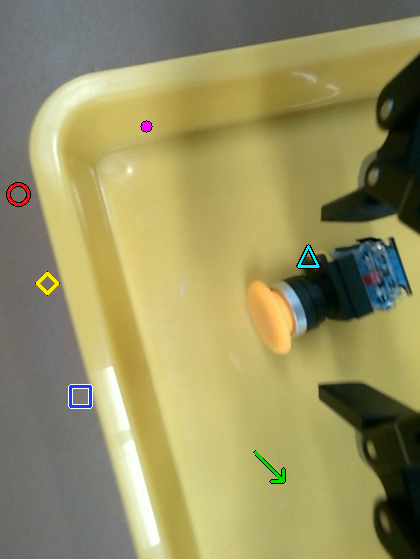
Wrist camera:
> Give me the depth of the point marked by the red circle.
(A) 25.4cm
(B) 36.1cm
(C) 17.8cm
C
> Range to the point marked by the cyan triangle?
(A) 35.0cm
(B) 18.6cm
B
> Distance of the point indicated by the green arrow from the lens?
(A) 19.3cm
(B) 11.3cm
A
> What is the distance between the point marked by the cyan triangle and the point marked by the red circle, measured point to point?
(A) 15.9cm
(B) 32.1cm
A
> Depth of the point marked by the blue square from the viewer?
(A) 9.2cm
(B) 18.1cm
B
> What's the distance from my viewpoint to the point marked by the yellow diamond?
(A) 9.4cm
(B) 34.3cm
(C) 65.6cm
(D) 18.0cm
D
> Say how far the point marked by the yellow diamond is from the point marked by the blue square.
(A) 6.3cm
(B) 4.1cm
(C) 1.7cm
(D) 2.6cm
A
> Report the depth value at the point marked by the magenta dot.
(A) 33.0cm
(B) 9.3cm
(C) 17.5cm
C
